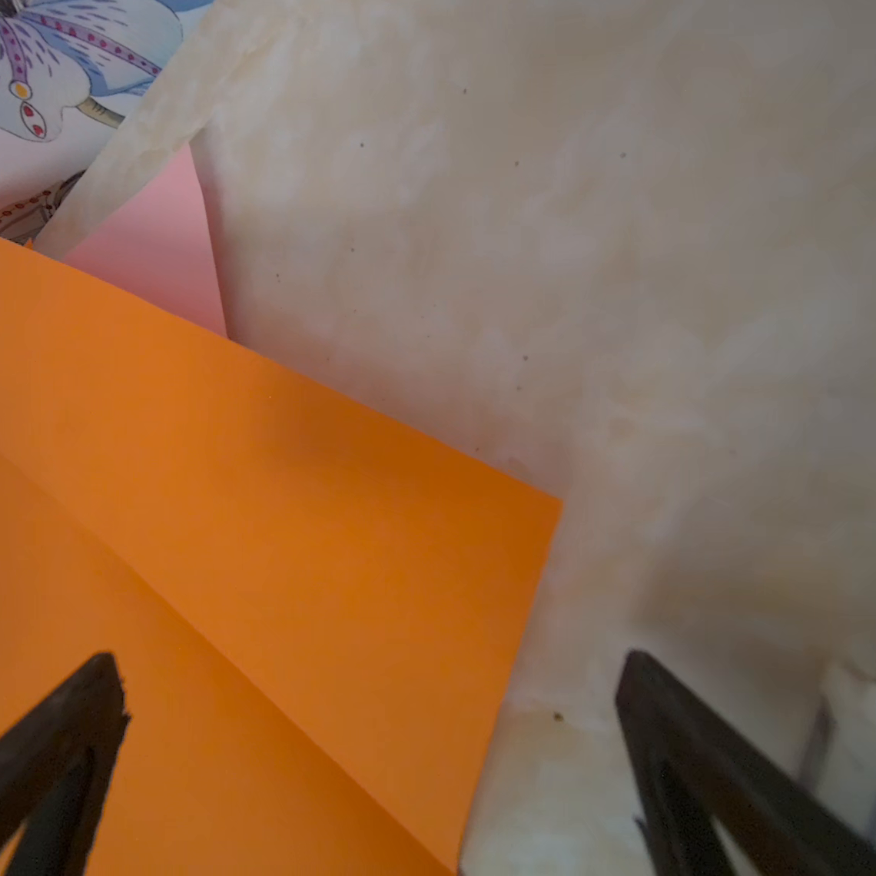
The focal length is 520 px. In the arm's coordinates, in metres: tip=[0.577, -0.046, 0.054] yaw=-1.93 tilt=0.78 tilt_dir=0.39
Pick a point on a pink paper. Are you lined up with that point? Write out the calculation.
Pink paper: pixel (147, 251)
Spot straight below the gripper: (416, 660)
Error right in the image ≈ -0.123 m
Error up in the image ≈ 0.110 m
Image right, in the arm's axes = (cos(yaw), sin(yaw)) = (cos(-1.93), sin(-1.93)) = (-0.352, -0.936)
Image up, in the arm's axes = (-sin(yaw), cos(yaw)) = (0.936, -0.352)
Move = error right * image right + error up * image up = -0.123 * (-0.352, -0.936) + 0.110 * (0.936, -0.352) = (0.146, 0.076) m
Goal = tip + move = (0.577, -0.046) + (0.146, 0.076) = (0.723, 0.030) m
Length of the move = sqrt(0.146^2 + 0.076^2) = 0.165 m
Lined up (within 0.02 m)? 0.165 >= 0.02, so no
